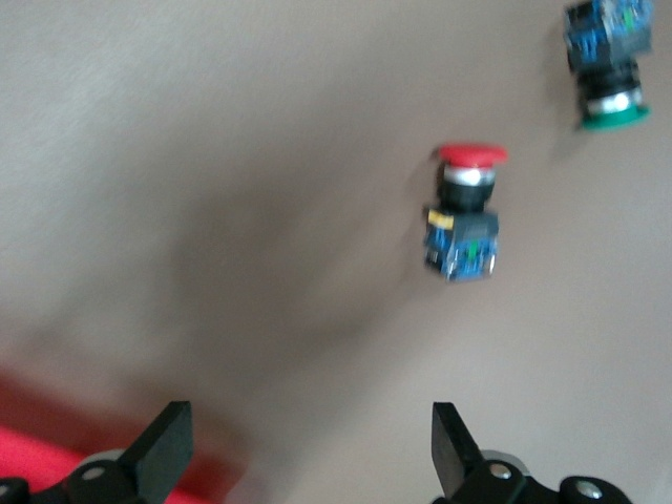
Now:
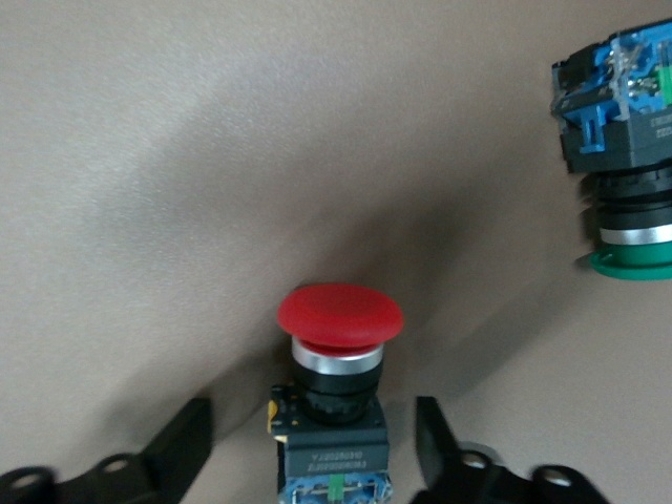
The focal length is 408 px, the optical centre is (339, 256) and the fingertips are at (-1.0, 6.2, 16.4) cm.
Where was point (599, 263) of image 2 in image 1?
[587, 125]
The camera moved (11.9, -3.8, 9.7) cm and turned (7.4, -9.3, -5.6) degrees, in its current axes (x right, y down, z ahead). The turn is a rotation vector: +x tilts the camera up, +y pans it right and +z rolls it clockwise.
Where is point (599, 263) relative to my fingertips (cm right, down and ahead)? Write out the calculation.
Match in image 1: (587, 125)
Lens distortion: small
Corrected for the turn = (587, 125) rotated by (-7.4, 9.3, 5.6) degrees = (689, 199)
Parallax in x = 689 - 599 = 90 px
Pixels from centre = 689 - 339 = 350 px
Depth = (focal length * move right - pixels from centre * move ahead) / parallax = (408 * 11.9 - 350 * 9.7) / 90 = (4855.2 - 3395) / 90 = 1460.2 / 90 = 16.2 cm
Right of the camera = (x - centre x) * depth / focal length = (599 - 339) * 16.2 / 408 = 10.3 cm
Down from the camera = (y - centre y) * depth / focal length = (263 - 256) * 16.2 / 408 = 0.3 cm
Offset = (right, down, depth) - fingertips = (10.3, 0.3, 16.2) - (-1.0, 6.2, 16.4) = (11.3, -5.9, -0.2) cm
If I closed now, would that point be between the fingertips? no
